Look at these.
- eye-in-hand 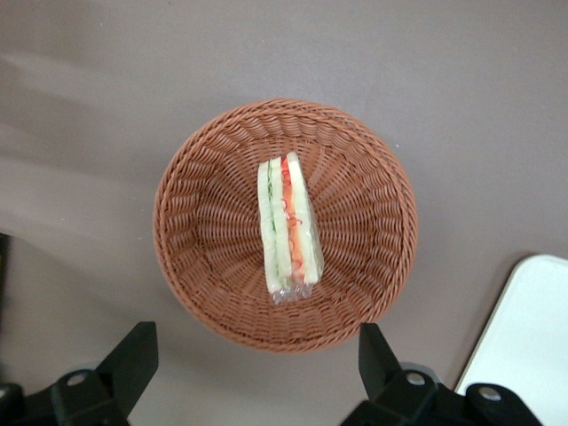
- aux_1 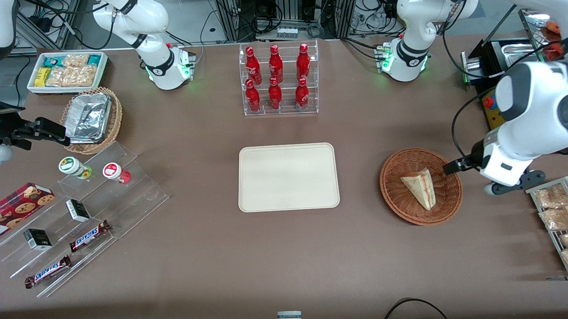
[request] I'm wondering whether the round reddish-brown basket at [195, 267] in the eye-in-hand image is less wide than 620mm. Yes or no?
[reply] Yes.
